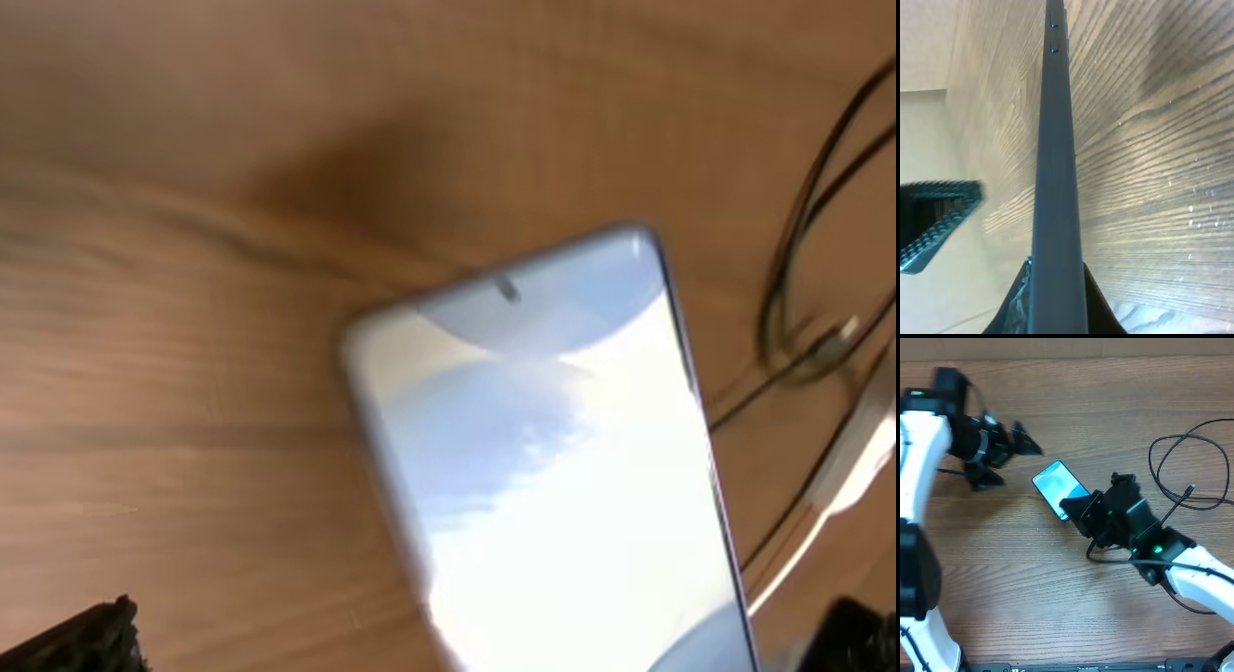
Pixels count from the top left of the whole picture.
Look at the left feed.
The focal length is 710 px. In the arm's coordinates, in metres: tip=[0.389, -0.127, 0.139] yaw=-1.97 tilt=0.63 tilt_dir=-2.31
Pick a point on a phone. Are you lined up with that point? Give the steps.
Phone: at (541, 467)
Going straight down, the gripper lands at: (178, 243)
Gap right in the picture ≈ 0.044 m
Gap up in the picture ≈ -0.022 m
Picture right, in the arm's axes = (cos(yaw), sin(yaw)) = (cos(-1.97), sin(-1.97)) = (-0.389, -0.921)
Picture up, in the arm's axes = (-sin(yaw), cos(yaw)) = (0.921, -0.389)
Move = gap right · picture right + gap up · picture up = 0.044 · (-0.389, -0.921) + (-0.022) · (0.921, -0.389) = (-0.037, -0.032) m
Goal = tip + move = (0.389, -0.127) + (-0.037, -0.032) = (0.352, -0.159) m
Length of the move = √((-0.037)² + (-0.032)²) = 0.049 m
Lined up (within 0.02 m)? 0.049 ≥ 0.02, so no
